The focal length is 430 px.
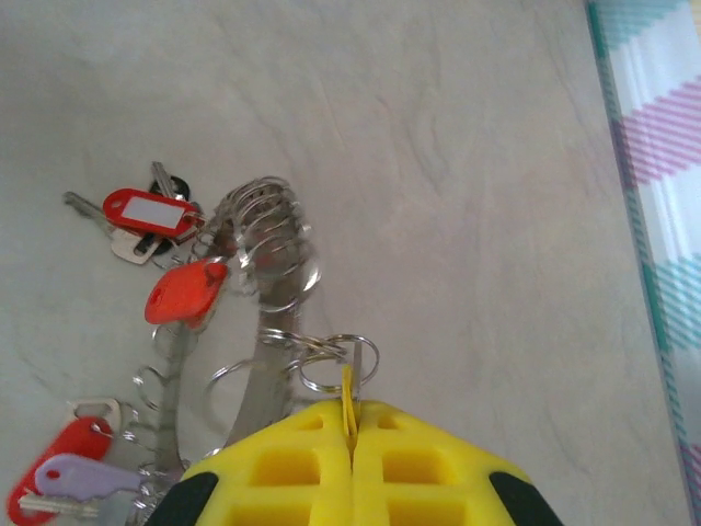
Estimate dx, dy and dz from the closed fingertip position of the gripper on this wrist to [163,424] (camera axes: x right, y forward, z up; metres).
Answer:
(-0.093, 0.123, -0.046)

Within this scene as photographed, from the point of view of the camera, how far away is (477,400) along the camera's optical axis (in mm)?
301

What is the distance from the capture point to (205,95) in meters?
0.270

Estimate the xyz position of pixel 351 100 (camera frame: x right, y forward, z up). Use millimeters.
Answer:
(4, 318, 122)

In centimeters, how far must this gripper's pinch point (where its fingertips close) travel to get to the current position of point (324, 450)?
2.3

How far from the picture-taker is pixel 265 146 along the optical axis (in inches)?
10.97

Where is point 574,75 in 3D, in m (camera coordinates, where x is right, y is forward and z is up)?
(0.246, 0.458, 0.203)

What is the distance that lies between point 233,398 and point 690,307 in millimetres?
432

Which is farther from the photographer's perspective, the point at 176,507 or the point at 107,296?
the point at 107,296

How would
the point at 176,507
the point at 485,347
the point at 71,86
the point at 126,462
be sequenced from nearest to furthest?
the point at 176,507
the point at 126,462
the point at 71,86
the point at 485,347

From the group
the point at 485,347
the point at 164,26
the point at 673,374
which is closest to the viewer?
the point at 164,26

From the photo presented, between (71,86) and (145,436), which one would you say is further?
(71,86)

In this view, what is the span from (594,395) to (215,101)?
0.365 m

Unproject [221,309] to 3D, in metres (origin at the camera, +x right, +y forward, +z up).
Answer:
(-0.070, 0.242, -0.025)

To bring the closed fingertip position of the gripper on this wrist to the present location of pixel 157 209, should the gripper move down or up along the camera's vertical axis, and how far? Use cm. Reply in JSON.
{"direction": "up", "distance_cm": 6.4}

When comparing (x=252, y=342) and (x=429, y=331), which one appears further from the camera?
(x=429, y=331)

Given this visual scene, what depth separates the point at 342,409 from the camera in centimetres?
8.5

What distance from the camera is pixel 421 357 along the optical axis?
0.951ft

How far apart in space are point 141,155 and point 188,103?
0.046 metres

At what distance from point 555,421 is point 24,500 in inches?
13.03

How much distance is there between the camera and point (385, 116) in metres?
0.328

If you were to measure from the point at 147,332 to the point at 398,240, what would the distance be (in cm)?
17.1

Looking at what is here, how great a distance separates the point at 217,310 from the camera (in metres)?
0.241

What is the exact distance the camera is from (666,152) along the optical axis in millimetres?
443

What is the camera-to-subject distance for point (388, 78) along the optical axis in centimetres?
33.9

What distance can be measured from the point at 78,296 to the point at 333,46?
24.6cm

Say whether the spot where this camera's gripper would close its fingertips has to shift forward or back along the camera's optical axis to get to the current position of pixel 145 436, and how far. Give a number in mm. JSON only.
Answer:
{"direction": "forward", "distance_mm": 118}
